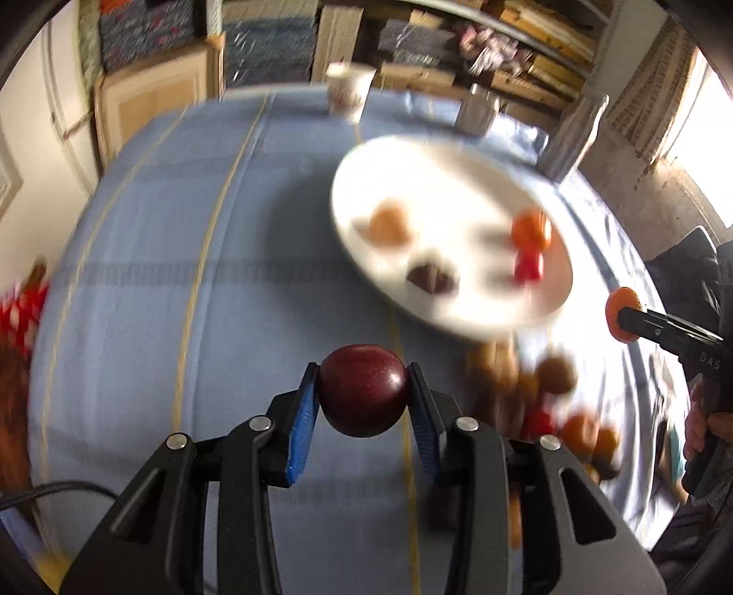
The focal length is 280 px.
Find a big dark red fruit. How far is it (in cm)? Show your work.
Pixel: (362, 381)
Edges: (319, 395), (407, 385)
Size in pixels = sqrt((407 - 319)^2 + (395 - 385)^2) = 89 px
Actual size: about 3.5 cm
Depth = focal length * actual size / size in pixels = 280 * 3.5 / 89 = 11.0 cm
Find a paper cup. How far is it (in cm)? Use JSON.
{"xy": [349, 81], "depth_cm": 31.0}
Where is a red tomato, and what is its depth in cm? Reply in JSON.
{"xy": [530, 263], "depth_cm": 22.0}
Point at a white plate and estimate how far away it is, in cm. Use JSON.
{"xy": [462, 203], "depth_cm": 28.8}
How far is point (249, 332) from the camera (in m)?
0.19
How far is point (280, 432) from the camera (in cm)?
7.6
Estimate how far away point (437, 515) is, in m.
0.13
